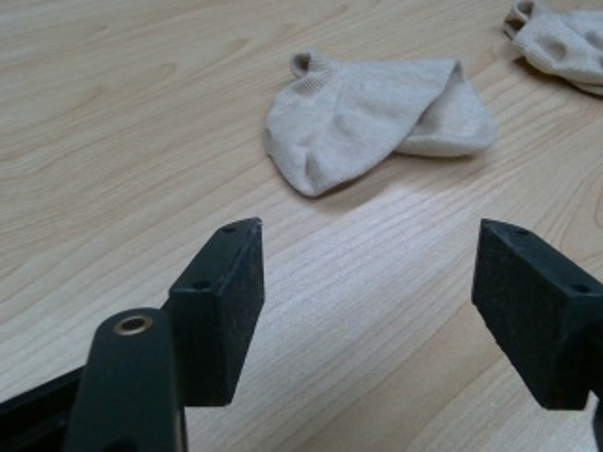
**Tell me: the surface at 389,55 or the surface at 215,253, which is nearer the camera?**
surface at 215,253

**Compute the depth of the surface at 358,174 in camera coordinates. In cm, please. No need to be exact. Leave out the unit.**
18

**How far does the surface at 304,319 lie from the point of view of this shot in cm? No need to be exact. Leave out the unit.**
15

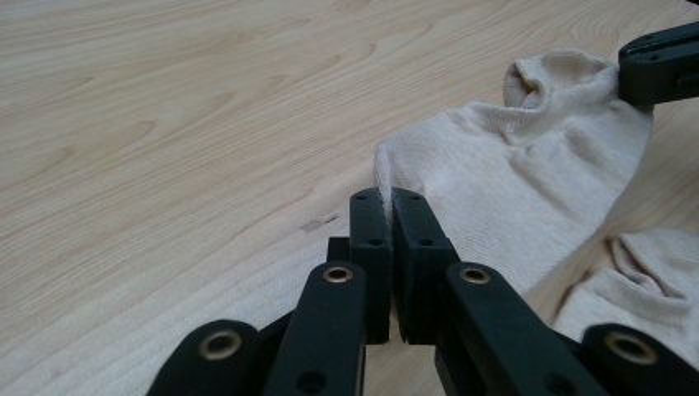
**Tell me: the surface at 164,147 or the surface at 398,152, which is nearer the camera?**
surface at 398,152

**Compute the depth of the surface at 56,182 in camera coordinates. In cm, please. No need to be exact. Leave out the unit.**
18

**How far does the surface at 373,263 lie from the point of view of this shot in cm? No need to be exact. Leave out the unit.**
8

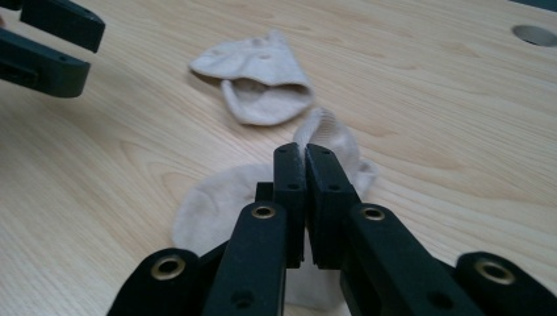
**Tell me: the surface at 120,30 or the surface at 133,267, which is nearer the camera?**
surface at 133,267

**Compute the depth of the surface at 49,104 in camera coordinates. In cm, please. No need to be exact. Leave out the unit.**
22

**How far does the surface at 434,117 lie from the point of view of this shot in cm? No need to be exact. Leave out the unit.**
23

